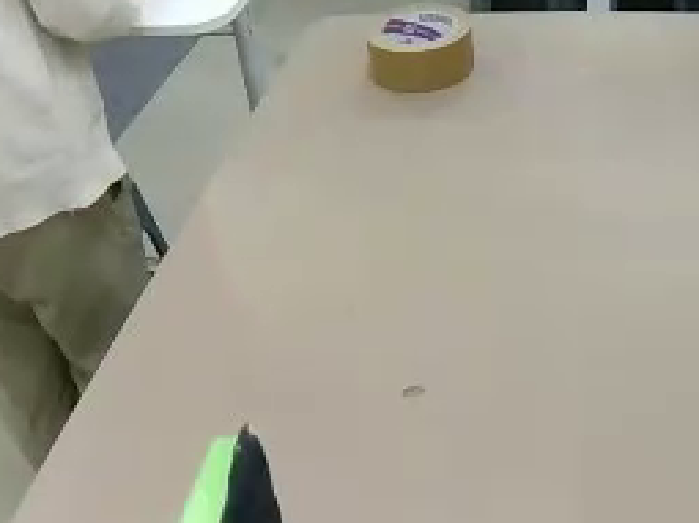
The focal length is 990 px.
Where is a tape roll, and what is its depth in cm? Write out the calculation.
Location: (420, 53)
Edges: (368, 49), (472, 49)
Size in pixels = 472 - 368 = 104 px
True size ~ 10.6 cm
Distance = focal length * true size / size in pixels = 990 * 10.6 / 104 = 100.9 cm
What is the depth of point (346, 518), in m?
0.58
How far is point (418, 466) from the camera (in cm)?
60.6
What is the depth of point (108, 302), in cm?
116.4
